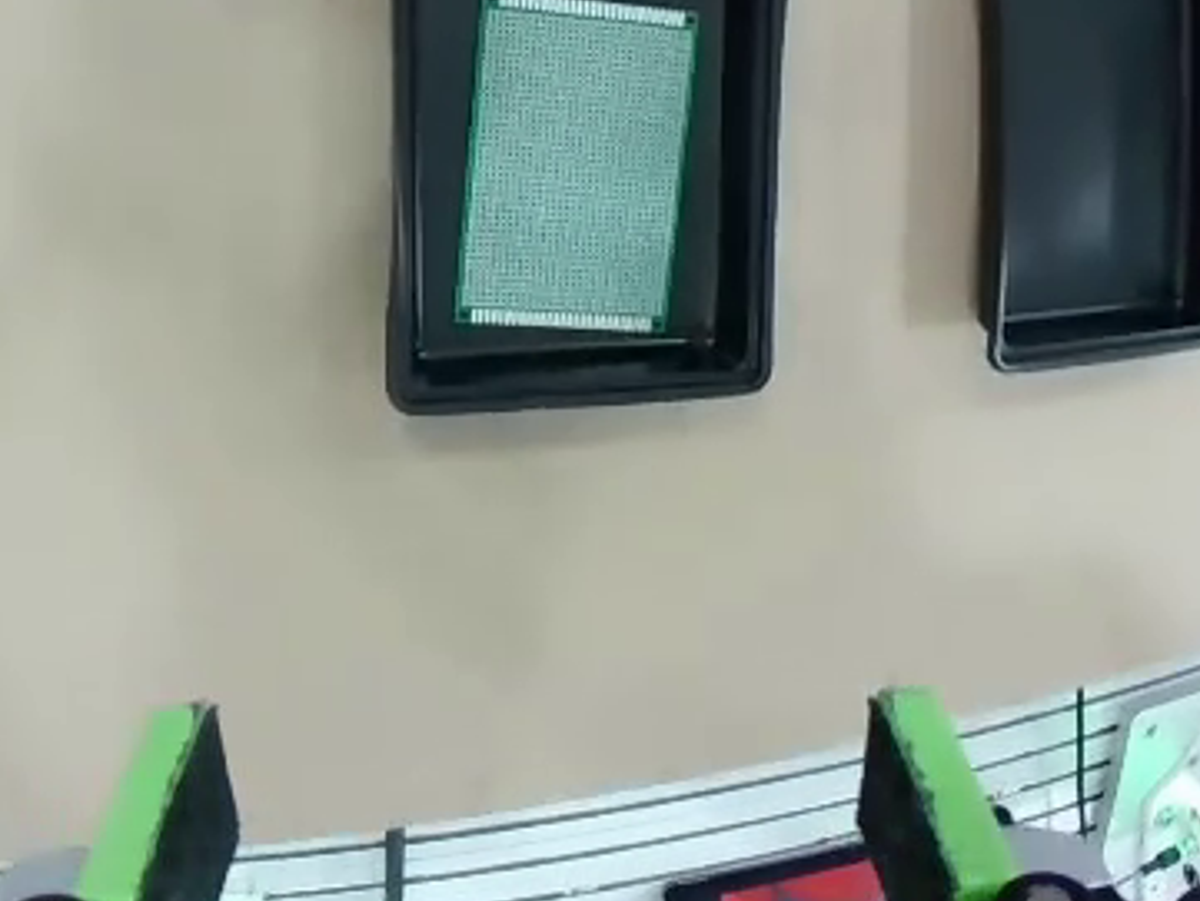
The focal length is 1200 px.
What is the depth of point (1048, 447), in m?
0.506
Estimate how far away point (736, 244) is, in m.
0.433
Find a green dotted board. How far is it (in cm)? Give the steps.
Location: (586, 81)
Opposite edges: (560, 328), (591, 1)
Size in the image = sqrt((591 - 560)**2 + (328 - 1)**2) = 328 px
Actual size ~ 12.0 cm
Distance = focal length * actual size / size in the image = 1200 * 12.0 / 328 = 43.9 cm
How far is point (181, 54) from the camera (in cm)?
39.1
